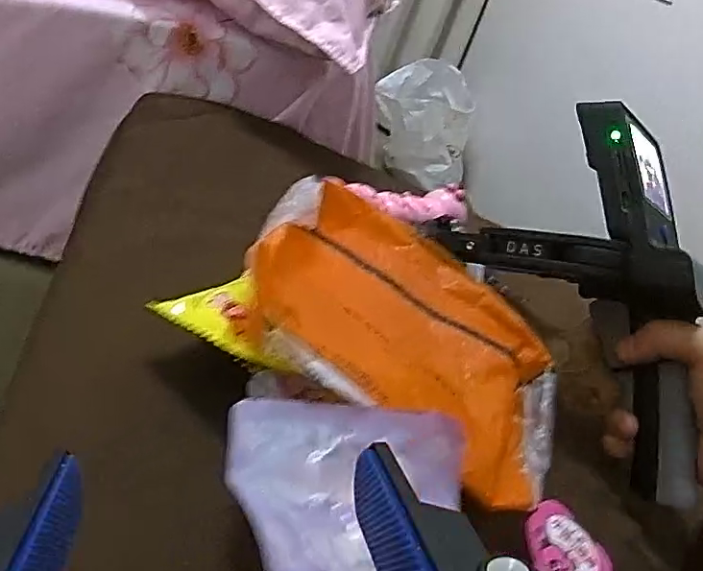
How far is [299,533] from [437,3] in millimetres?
2312

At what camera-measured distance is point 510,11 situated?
1.906 metres

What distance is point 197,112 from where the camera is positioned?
0.417m

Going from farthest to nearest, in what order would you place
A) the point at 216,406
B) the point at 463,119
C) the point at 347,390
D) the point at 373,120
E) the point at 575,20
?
the point at 463,119, the point at 575,20, the point at 373,120, the point at 216,406, the point at 347,390

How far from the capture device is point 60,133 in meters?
0.454

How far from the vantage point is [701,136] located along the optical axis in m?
0.986

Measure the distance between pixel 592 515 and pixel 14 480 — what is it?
276mm

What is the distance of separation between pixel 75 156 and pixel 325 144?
0.726 feet

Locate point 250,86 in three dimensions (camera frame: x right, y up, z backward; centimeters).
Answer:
(-7.8, 16.4, -46.1)

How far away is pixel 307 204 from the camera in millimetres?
242

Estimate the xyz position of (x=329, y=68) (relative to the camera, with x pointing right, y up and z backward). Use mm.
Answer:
(-12, 179, -467)

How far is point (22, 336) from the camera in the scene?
0.570 m

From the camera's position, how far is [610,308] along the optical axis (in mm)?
311

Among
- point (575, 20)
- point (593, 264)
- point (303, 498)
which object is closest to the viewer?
point (303, 498)

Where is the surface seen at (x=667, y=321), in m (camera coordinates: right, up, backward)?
(0.169, -0.016, -0.280)

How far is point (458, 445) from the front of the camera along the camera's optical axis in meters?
0.189

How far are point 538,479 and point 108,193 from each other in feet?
0.824

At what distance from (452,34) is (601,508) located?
2.208 meters

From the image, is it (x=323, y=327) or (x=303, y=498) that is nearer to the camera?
(x=303, y=498)

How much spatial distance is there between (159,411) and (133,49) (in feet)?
1.127

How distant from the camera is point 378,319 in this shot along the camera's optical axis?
0.778 ft

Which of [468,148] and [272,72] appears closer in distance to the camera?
[272,72]
